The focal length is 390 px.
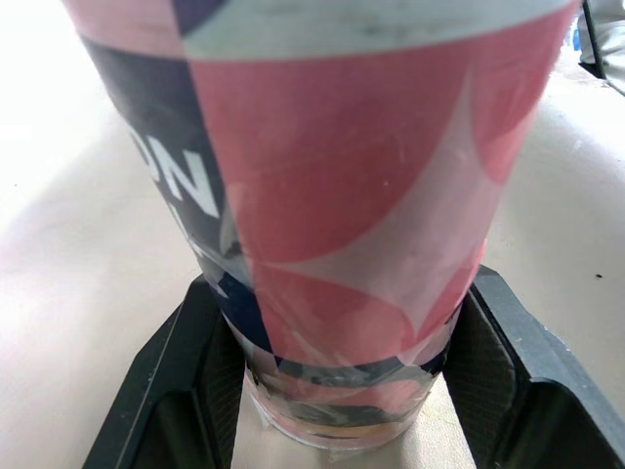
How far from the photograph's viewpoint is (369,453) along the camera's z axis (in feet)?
0.281

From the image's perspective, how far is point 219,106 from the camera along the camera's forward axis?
0.142 feet

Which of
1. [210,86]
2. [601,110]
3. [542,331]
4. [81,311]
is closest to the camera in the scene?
[210,86]

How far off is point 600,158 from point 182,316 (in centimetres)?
17.7

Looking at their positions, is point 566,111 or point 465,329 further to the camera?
point 566,111

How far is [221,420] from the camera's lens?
0.066 meters

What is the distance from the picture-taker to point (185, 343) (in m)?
0.063

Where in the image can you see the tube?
(332, 194)

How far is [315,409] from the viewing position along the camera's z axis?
70 millimetres

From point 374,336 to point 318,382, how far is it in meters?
0.014

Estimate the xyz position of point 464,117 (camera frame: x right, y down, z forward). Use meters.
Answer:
(0.018, -0.014, 0.046)

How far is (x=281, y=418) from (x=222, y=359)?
24mm

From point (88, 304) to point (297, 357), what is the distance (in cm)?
9.0

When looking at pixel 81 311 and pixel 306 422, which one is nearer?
pixel 306 422

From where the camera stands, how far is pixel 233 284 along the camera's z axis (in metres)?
0.057

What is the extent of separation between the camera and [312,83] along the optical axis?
41 millimetres

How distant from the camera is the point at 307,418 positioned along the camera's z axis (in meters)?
0.074

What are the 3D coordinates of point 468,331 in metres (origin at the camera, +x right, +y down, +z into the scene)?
(0.028, 0.018, 0.069)
